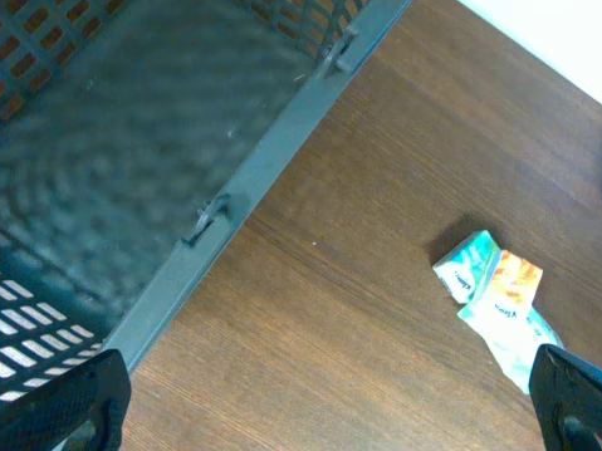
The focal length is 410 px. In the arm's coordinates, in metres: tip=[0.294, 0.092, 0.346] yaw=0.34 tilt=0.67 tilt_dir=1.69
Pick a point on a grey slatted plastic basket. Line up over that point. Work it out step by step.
Grey slatted plastic basket: pixel (126, 109)
Spot straight below the gripper: (275, 318)
Gap right in the image ≈ -0.163 m
Gap up in the image ≈ 0.213 m
Image right, in the arm's axes = (cos(yaw), sin(yaw)) = (cos(0.34), sin(0.34)) = (0.943, 0.333)
Image up, in the arm's axes = (-sin(yaw), cos(yaw)) = (-0.333, 0.943)
Move = gap right × image right + gap up × image up = -0.163 × (0.943, 0.333) + 0.213 × (-0.333, 0.943) = (-0.225, 0.147) m
Target = tip + move = (0.294, 0.092) + (-0.225, 0.147) = (0.069, 0.239) m
Length of the move = √((-0.225)² + 0.147²) = 0.269 m
Lined up already (within 0.02 m)? 0.269 ≥ 0.02, so no
